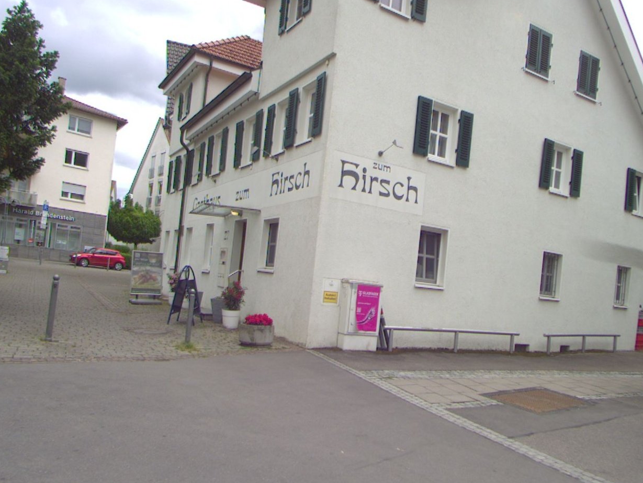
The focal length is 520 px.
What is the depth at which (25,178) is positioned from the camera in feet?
34.3

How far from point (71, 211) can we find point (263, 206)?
115ft

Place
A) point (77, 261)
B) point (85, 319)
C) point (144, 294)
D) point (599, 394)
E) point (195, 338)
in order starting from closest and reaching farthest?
point (599, 394) → point (195, 338) → point (85, 319) → point (144, 294) → point (77, 261)

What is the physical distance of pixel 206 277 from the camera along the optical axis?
15.2 meters

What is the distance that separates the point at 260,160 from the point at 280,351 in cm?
517

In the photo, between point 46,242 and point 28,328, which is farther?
point 46,242

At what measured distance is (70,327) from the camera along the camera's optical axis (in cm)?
911

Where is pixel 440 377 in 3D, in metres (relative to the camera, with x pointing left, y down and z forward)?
(-1.87, 2.04, 7.84)

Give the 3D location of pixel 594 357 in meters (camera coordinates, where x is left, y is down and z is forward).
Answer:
(-6.80, 2.76, 12.33)

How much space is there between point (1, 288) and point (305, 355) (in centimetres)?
1088

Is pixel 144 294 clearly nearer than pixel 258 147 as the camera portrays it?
No

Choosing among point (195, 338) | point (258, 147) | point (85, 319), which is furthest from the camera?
point (258, 147)

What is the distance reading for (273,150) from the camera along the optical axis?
469 inches

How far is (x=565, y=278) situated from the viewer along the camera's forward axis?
12.6 meters

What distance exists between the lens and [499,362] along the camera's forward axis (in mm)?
10001

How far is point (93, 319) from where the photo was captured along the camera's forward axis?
10.6 m

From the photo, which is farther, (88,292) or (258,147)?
(88,292)

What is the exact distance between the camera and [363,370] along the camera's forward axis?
7.81 meters

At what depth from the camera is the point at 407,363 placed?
869 centimetres

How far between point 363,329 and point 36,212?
38.2m

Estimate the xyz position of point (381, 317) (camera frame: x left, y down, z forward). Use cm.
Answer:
(-114, 139, 967)

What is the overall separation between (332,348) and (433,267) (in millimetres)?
2951

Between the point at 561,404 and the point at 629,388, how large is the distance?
2672 mm
